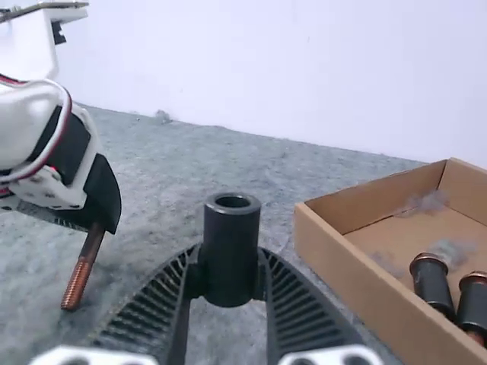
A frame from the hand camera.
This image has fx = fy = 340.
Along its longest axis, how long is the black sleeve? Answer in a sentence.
Based on the photo, the length of the black sleeve is estimated at 4.0 centimeters.

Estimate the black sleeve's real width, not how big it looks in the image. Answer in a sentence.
Width-wise, the black sleeve comes in at 2.0 centimeters.

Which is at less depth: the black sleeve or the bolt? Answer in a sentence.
Of the two, the black sleeve and the bolt, the one nearest the camera is the black sleeve.

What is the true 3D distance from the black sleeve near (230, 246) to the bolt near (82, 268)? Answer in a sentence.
Measured in 3D, the distance from the black sleeve to the bolt is 12.9 centimeters.

